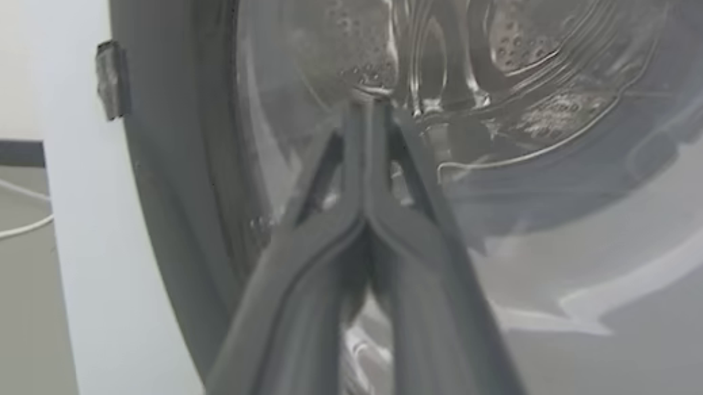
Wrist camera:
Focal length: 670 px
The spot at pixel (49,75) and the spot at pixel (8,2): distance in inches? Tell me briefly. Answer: Straight line: 26.7 inches.
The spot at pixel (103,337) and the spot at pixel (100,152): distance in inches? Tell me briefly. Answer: Straight line: 6.8 inches.
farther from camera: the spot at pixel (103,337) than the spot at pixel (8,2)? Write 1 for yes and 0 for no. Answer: 0
